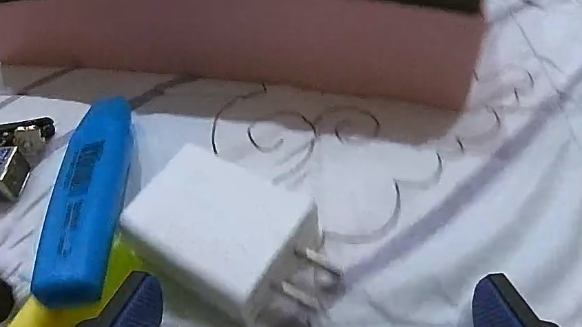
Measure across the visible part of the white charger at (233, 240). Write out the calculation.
Actual size: about 3.8 cm
Endpoints: (201, 296), (268, 181)
Apparent size = sqrt((268 - 201)^2 + (296 - 181)^2) = 133 px
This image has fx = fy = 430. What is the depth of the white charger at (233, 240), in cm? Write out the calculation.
Depth = focal length * actual size / apparent size = 430 * 3.8 / 133 = 12.3 cm
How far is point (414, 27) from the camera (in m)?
0.144
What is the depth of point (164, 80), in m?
0.187
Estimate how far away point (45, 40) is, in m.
0.192
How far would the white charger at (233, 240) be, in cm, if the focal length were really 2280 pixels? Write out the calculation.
Depth = focal length * actual size / apparent size = 2280 * 3.8 / 133 = 65.1 cm
